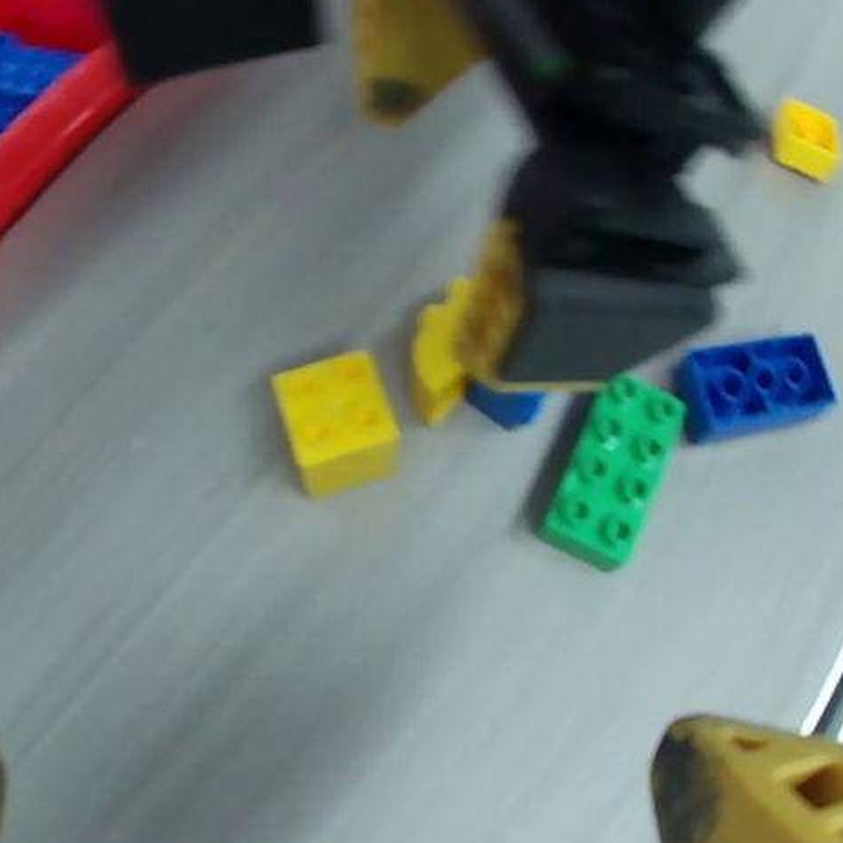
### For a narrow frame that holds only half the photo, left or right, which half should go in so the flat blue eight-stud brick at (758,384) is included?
right

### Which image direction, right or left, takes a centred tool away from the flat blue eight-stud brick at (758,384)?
left

